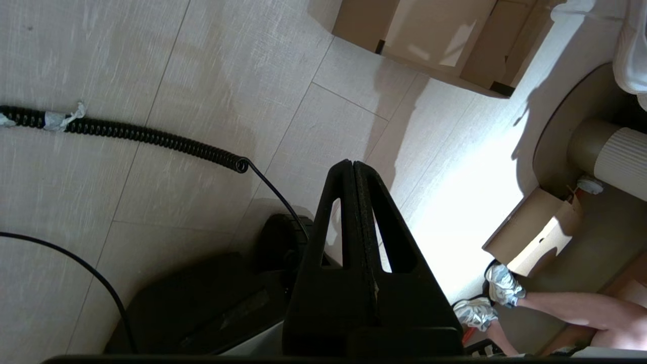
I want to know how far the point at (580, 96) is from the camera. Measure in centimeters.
87.7
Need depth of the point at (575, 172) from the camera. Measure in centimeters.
109.4
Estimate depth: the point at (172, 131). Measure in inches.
18.0
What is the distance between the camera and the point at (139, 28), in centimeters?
37.5
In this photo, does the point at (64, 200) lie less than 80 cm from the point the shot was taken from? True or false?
true
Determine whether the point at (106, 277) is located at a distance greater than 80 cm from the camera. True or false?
false
